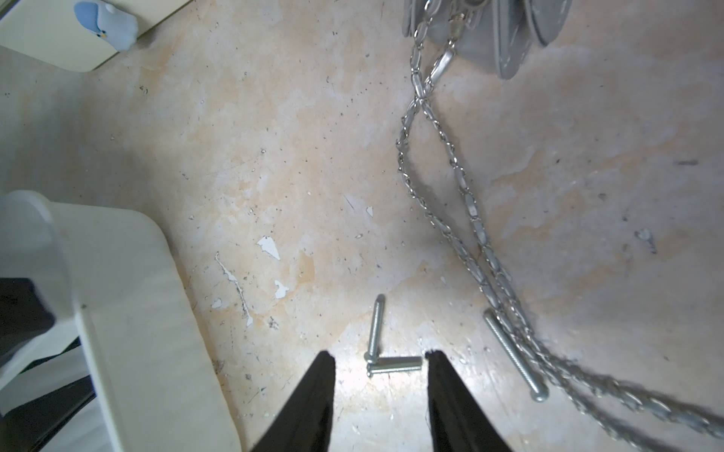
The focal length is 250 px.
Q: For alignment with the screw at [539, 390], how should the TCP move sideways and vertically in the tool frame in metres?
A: That's 0.082 metres to the right and 0.032 metres down.
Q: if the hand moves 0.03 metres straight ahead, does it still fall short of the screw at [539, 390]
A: no
